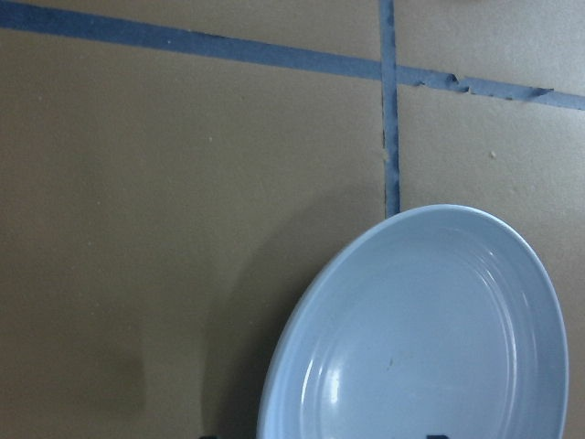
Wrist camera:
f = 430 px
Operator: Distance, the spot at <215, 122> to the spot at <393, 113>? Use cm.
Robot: approx. 9.8cm
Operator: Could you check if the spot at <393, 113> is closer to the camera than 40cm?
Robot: yes
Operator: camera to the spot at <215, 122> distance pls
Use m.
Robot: approx. 0.180m
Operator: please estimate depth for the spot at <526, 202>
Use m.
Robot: approx. 0.275m
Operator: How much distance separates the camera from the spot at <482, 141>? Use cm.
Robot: approx. 25.5cm
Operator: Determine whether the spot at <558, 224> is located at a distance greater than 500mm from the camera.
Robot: no
